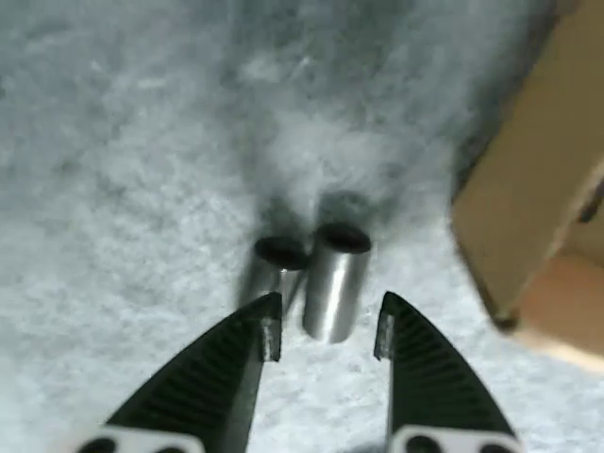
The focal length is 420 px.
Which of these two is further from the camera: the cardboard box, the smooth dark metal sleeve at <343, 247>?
the smooth dark metal sleeve
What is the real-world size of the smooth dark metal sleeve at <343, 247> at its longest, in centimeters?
3.8 centimetres
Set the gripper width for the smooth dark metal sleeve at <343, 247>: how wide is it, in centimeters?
1.7 centimetres
